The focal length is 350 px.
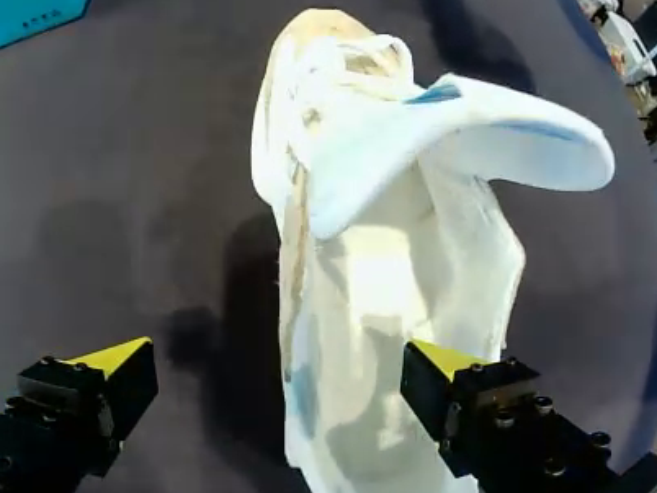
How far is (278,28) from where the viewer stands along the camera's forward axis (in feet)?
0.761

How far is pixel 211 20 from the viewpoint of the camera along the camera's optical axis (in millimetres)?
226

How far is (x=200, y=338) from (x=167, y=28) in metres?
0.243

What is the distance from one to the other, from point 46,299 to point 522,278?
1.103 ft

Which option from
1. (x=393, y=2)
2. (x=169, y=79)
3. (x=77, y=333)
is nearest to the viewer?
(x=77, y=333)

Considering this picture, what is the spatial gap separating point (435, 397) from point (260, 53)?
246 mm

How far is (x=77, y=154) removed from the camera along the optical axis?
0.195 metres

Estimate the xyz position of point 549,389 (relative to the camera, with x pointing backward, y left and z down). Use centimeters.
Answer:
(-21.6, -17.8, 11.5)

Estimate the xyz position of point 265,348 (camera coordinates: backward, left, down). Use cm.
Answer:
(-19.5, 3.6, 6.1)

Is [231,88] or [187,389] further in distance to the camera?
[231,88]

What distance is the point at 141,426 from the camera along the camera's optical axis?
6.92 inches

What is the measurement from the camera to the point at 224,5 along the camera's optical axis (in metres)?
0.230

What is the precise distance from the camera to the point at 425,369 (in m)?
0.092

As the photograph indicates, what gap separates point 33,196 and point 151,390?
0.201 metres

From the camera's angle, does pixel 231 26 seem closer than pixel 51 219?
No

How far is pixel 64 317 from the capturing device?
17.8cm

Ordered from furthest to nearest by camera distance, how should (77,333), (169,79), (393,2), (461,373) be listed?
(393,2), (169,79), (77,333), (461,373)

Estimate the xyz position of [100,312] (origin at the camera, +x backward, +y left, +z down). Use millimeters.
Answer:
(-183, 143, 46)

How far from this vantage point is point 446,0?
26.3 centimetres

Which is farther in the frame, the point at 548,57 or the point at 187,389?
the point at 548,57

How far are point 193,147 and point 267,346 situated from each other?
0.136 metres

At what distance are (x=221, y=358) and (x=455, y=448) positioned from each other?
0.152 metres

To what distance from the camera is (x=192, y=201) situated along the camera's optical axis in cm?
20.3
